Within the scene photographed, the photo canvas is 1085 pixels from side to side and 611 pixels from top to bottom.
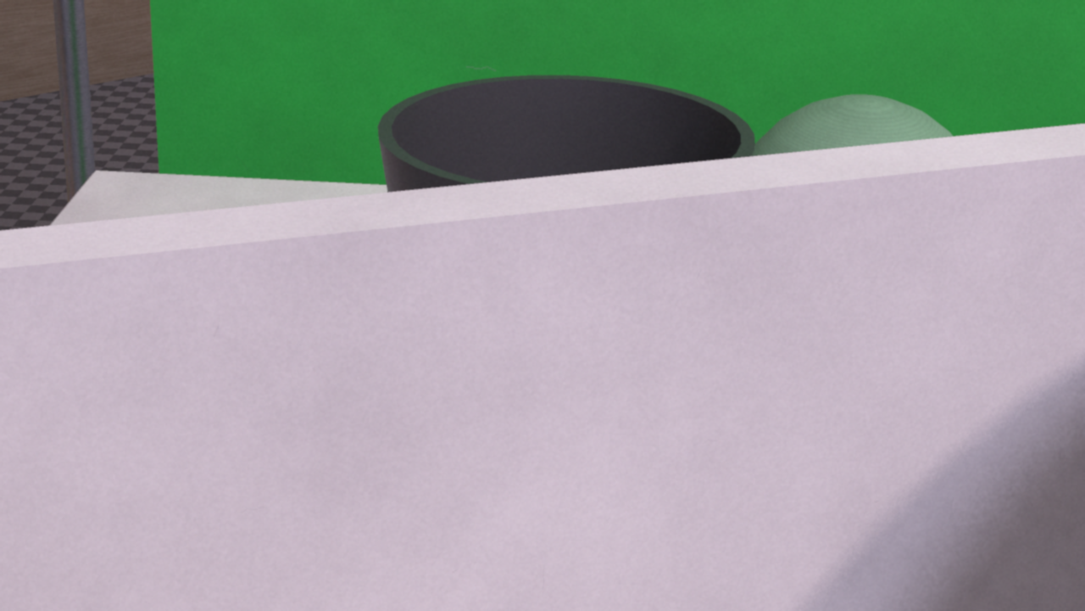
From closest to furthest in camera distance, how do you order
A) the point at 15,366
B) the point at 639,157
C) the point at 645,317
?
the point at 15,366, the point at 645,317, the point at 639,157

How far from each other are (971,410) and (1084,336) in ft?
0.072

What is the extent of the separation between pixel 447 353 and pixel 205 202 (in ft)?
1.147

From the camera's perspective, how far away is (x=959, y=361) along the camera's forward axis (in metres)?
0.309

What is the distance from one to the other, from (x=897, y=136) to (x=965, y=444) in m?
0.186

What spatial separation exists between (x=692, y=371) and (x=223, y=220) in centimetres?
7.3

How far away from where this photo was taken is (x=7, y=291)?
0.823ft

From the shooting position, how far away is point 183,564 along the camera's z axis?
10.83 inches

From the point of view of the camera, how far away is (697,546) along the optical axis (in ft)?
1.001

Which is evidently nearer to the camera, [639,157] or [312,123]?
[639,157]

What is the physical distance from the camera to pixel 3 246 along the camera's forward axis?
256mm

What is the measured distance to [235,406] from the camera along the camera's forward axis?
268 mm

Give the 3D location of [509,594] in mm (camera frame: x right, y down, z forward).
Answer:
(-5, 43, 296)

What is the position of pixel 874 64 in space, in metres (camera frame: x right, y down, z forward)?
(0.122, -0.088, 0.727)

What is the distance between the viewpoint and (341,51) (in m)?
0.740

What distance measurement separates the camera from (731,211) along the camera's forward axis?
0.284 m

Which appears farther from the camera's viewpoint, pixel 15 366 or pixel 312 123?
pixel 312 123

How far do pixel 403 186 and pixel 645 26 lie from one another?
0.333 m

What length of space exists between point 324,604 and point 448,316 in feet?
0.154

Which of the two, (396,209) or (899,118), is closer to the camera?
(396,209)

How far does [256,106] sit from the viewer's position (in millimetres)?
751

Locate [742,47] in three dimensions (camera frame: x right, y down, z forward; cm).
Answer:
(7.3, -9.5, 72.8)

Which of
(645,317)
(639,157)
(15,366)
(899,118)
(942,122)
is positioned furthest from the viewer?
(942,122)
